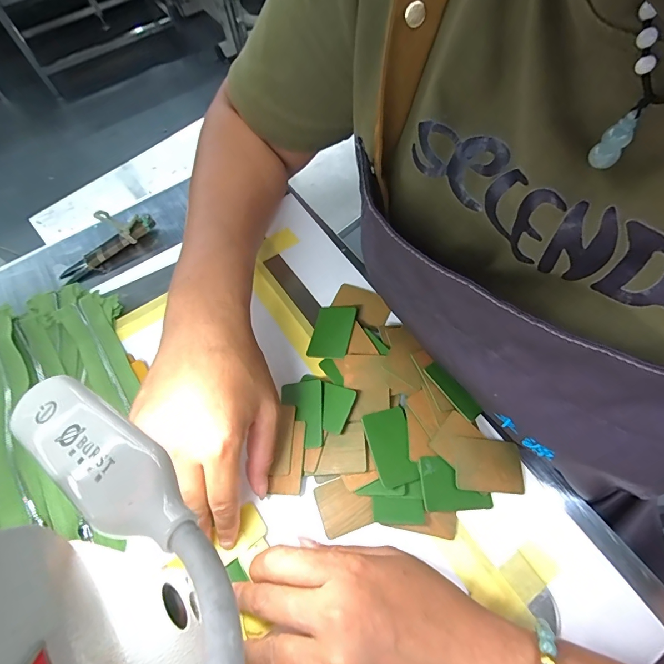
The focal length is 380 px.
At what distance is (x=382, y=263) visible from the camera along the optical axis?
9.55 inches

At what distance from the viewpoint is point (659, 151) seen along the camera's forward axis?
140 mm

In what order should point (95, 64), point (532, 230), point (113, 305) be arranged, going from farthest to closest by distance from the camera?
point (95, 64), point (113, 305), point (532, 230)

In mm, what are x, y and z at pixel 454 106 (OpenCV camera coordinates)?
(63, -115, 192)

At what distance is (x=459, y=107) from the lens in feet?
0.628

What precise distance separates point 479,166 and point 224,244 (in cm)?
17.1

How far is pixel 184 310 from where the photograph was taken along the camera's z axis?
0.788 feet

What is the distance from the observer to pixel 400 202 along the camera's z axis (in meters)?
0.230

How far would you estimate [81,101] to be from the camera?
6.571 feet

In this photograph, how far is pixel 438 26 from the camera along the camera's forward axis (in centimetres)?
19.3

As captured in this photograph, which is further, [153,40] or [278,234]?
[153,40]

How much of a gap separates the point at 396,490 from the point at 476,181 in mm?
200

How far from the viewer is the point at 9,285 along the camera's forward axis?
383mm

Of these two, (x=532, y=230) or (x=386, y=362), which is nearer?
(x=532, y=230)

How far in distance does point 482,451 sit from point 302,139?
29.0cm

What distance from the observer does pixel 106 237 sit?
392 mm

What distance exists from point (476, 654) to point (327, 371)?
19.2 centimetres

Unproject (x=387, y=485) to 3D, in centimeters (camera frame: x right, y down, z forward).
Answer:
(3.8, 10.6, 25.9)

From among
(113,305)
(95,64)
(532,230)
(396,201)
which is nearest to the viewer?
(532,230)

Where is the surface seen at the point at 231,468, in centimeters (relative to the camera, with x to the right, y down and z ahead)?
(-5.8, 7.9, 21.7)

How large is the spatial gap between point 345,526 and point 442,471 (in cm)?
7.8

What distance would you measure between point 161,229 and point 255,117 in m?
0.162

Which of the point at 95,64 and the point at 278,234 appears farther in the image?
the point at 95,64
